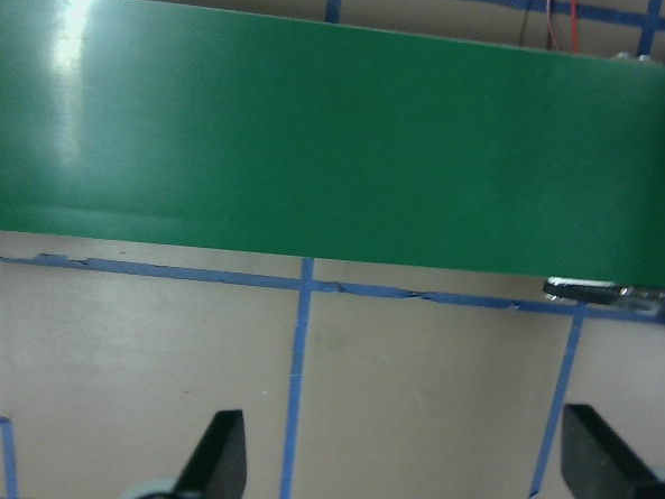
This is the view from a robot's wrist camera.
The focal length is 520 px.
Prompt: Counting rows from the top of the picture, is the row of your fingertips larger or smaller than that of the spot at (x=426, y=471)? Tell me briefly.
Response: The row number is smaller for the fingertips.

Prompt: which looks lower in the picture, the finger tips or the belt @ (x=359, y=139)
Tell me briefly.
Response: The finger tips are lower in the picture.

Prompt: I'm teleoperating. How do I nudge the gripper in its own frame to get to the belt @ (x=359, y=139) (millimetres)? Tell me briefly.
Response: It's 14 mm to the left, 100 mm up and 182 mm forward.

